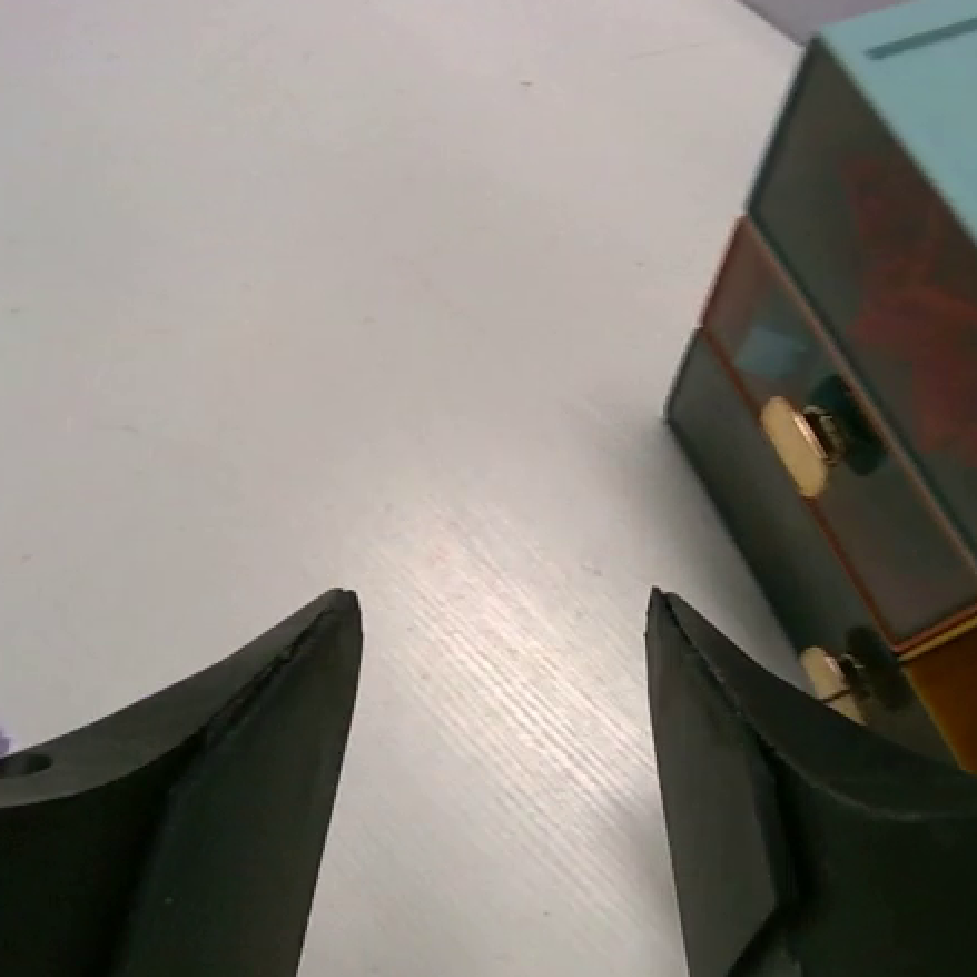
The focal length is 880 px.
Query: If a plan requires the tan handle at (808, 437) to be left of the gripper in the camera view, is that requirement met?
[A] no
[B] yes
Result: [A]
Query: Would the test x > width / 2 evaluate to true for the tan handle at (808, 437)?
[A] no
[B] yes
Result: [B]
